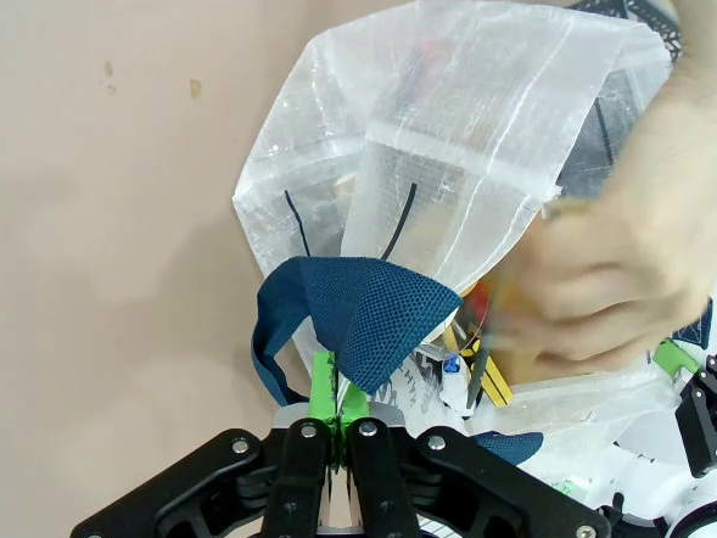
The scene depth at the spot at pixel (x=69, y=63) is 8.3 inches.
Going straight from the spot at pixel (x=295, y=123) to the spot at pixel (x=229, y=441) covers 9.3 inches.
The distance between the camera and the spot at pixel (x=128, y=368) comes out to 9.9 inches.
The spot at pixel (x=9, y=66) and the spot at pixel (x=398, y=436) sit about 11.6 inches from each other.
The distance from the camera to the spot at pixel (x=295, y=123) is 11.4 inches.
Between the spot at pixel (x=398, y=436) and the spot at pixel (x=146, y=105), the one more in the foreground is the spot at pixel (x=398, y=436).
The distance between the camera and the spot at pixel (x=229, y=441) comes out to 4.1 inches.
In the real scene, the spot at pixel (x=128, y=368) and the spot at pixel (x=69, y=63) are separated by 7.8 inches, point to point.
